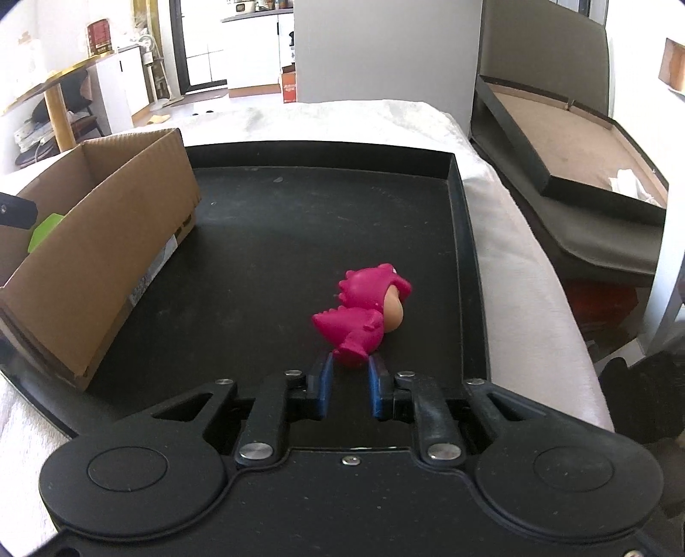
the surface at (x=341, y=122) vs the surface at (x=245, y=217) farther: the surface at (x=341, y=122)
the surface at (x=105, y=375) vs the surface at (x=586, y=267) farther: the surface at (x=586, y=267)
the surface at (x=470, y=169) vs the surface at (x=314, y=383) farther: the surface at (x=470, y=169)
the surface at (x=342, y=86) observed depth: 1254 mm
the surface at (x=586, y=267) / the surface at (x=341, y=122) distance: 389 mm
